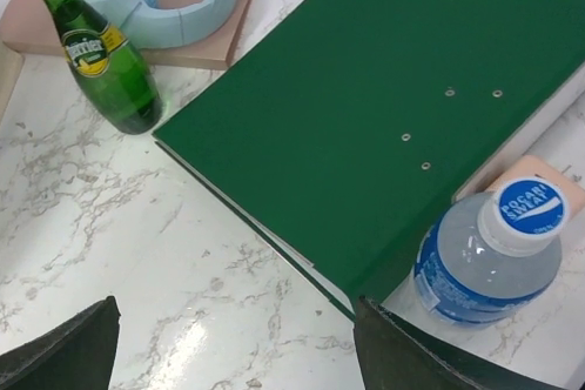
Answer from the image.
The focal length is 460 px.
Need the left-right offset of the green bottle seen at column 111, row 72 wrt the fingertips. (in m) Left by 0.114 metres.
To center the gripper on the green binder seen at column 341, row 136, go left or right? Right.
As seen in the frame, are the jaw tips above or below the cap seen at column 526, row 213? Below.
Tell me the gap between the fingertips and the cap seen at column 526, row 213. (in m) 0.131 metres.
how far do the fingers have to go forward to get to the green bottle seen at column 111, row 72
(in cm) 31.1 centimetres.
